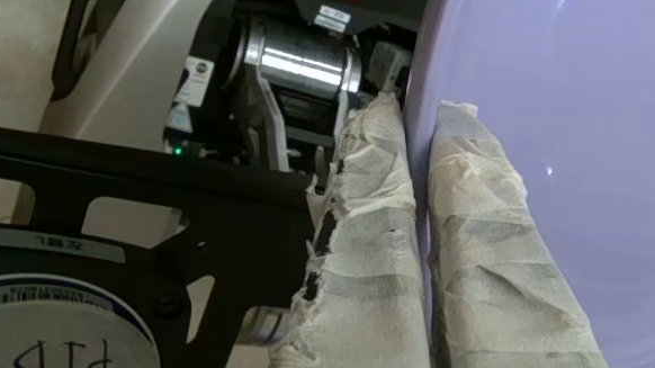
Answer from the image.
Between pixel [125, 315] and pixel [280, 75], the object deeper in the scene is pixel [280, 75].
Relative to the camera, pixel [160, 132] sits at a depth of 0.910 metres.
The estimated depth of pixel [153, 37] from the camera is 0.839 metres.
Seen from the camera, pixel [75, 295] lies at a depth of 0.227 metres.
From the lens, pixel [24, 357] is about 0.197 metres away.
